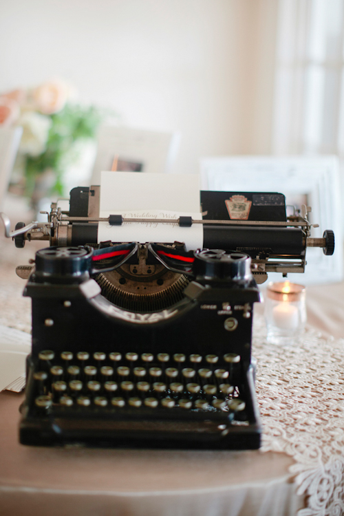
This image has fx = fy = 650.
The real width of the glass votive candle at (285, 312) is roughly 60 millimetres.
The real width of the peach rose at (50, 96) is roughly 75 millimetres.
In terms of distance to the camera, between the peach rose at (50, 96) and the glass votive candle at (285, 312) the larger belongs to the peach rose.
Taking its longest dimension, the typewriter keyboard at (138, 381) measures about 231 millimetres.
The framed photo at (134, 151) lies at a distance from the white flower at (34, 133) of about 217 millimetres.
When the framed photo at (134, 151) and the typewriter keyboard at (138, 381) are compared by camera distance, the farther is the framed photo.
